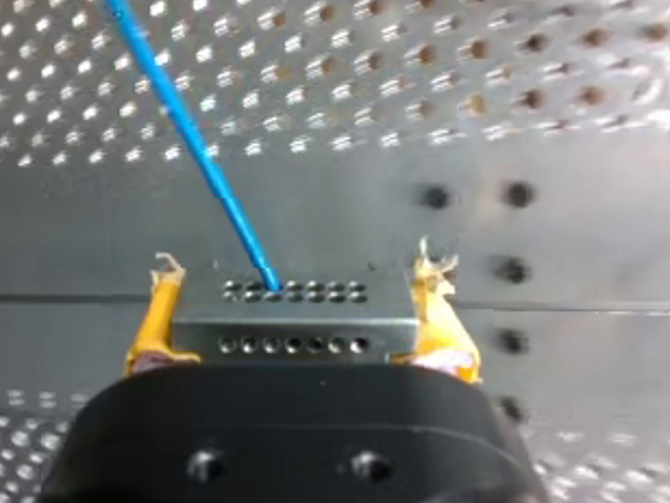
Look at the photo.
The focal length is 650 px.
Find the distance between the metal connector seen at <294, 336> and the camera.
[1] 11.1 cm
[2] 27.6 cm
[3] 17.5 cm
[1]

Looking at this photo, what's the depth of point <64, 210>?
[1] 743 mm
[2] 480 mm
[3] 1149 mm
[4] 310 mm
[4]

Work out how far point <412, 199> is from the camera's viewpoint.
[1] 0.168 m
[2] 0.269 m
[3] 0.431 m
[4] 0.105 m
[2]

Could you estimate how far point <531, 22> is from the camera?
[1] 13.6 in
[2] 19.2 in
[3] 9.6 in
[3]

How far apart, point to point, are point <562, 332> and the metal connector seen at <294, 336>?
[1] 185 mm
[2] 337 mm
[1]

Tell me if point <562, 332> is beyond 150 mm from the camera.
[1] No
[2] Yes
[2]

